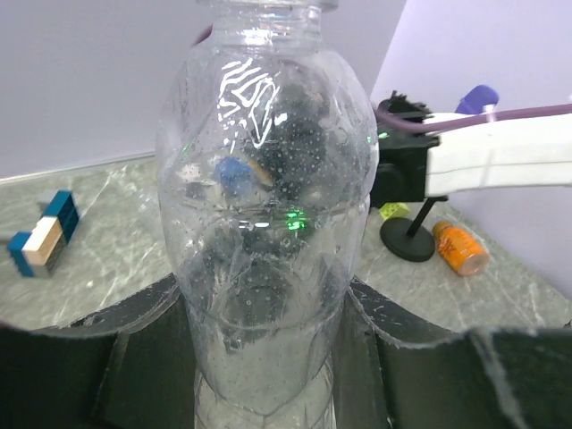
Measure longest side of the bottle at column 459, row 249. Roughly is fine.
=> approximately 12cm
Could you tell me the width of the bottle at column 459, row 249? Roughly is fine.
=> approximately 7cm
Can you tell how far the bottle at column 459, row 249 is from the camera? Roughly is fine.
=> approximately 66cm
